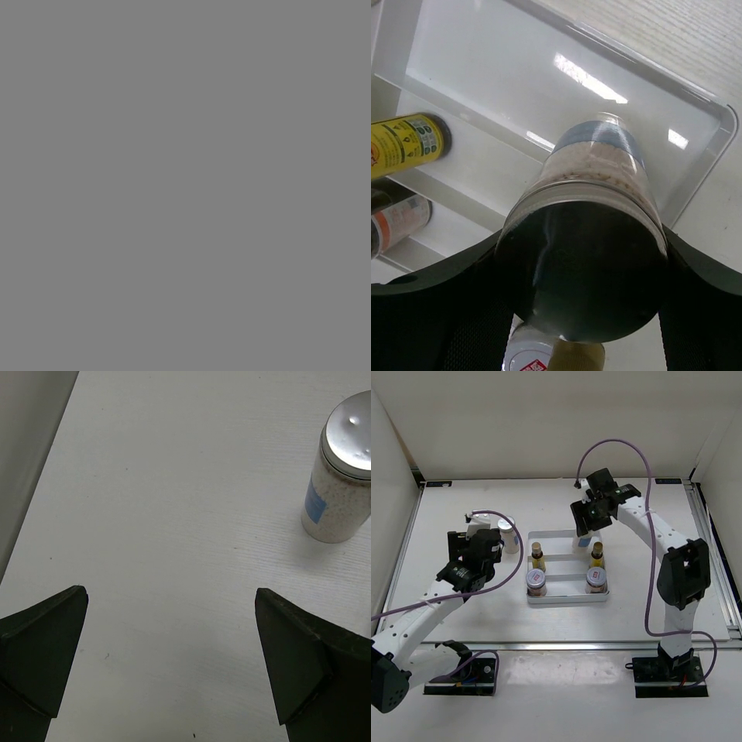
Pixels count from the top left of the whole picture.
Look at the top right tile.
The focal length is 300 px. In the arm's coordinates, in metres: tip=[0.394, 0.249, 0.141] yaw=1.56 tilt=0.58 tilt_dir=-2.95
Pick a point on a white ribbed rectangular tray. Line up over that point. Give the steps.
White ribbed rectangular tray: pixel (727, 122)
Where the gripper would land: (588, 223)
Error right in the image ≈ 0.091 m
Error up in the image ≈ 0.039 m
Image right, in the arm's axes = (cos(yaw), sin(yaw)) = (cos(1.56), sin(1.56)) = (0.011, 1.000)
Image up, in the arm's axes = (-sin(yaw), cos(yaw)) = (-1.000, 0.011)
Move = error right × image right + error up × image up = 0.091 × (0.011, 1.000) + 0.039 × (-1.000, 0.011) = (-0.038, 0.091) m
Target = tip + move = (0.394, 0.249) + (-0.038, 0.091) = (0.356, 0.340) m
Distance to move = √((-0.038)² + 0.091²) = 0.099 m
Already lined up (within 0.02 m)? 0.099 ≥ 0.02, so no
